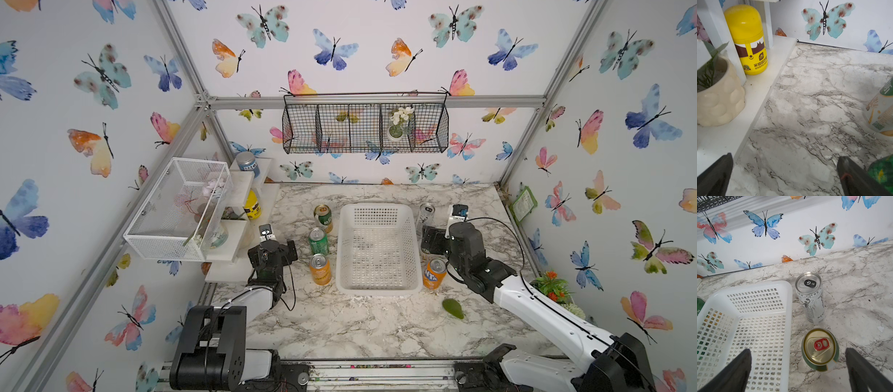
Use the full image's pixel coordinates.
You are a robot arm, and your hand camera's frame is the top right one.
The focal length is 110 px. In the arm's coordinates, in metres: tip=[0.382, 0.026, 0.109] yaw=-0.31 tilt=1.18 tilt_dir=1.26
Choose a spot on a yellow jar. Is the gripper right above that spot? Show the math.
Yellow jar: pixel (746, 40)
Going straight down, the gripper lands at: (785, 178)
Offset right in the picture ≈ -0.070 m
Offset up in the picture ≈ 0.191 m
Picture right, in the arm's axes = (cos(yaw), sin(yaw)) = (cos(-0.31), sin(-0.31)) = (0.952, -0.305)
Picture up, in the arm's axes = (-sin(yaw), cos(yaw)) = (0.305, 0.952)
Move = offset right × picture right + offset up × picture up = -0.070 × (0.952, -0.305) + 0.191 × (0.305, 0.952) = (-0.008, 0.203) m
New position = tip + move = (0.382, 0.026) + (-0.008, 0.203) = (0.374, 0.229) m
Length of the move = √((-0.008)² + 0.203²) = 0.203 m
Lined up (within 0.02 m)? 0.203 ≥ 0.02, so no
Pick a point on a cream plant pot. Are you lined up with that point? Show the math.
Cream plant pot: pixel (711, 102)
Going straight down, the gripper lands at: (785, 178)
Offset right in the picture ≈ -0.101 m
Offset up in the picture ≈ 0.075 m
Picture right, in the arm's axes = (cos(yaw), sin(yaw)) = (cos(-0.31), sin(-0.31)) = (0.952, -0.305)
Picture up, in the arm's axes = (-sin(yaw), cos(yaw)) = (0.305, 0.952)
Move = offset right × picture right + offset up × picture up = -0.101 × (0.952, -0.305) + 0.075 × (0.305, 0.952) = (-0.073, 0.102) m
New position = tip + move = (0.382, 0.026) + (-0.073, 0.102) = (0.309, 0.128) m
Length of the move = √((-0.073)² + 0.102²) = 0.125 m
Lined up (within 0.02 m)? 0.125 ≥ 0.02, so no
